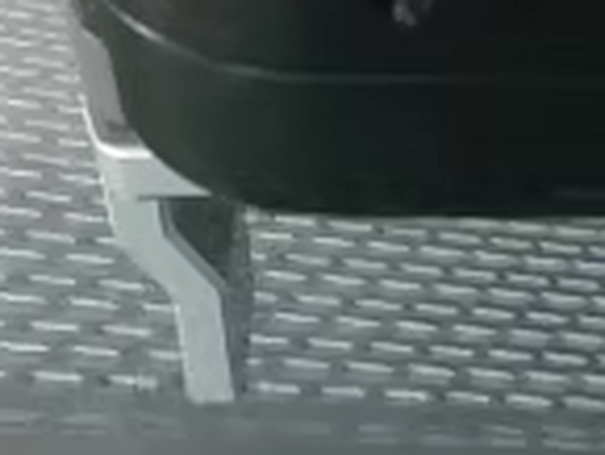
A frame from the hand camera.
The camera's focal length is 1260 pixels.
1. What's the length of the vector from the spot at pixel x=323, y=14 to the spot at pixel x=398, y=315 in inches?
roughly 12.4 inches
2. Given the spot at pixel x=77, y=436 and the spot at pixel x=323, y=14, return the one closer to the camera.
the spot at pixel x=323, y=14
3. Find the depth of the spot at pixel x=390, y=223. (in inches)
roughly 17.0 inches
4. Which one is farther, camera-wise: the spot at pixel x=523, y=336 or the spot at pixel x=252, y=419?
the spot at pixel x=523, y=336
